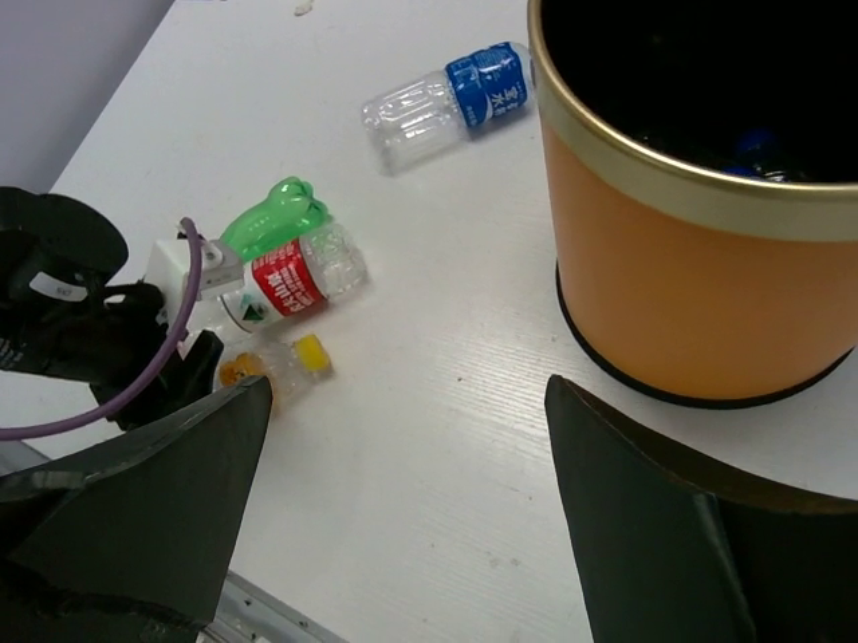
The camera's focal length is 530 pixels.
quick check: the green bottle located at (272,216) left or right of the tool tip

left

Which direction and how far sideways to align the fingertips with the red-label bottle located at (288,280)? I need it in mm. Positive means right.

-125

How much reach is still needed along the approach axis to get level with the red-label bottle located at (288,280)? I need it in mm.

257

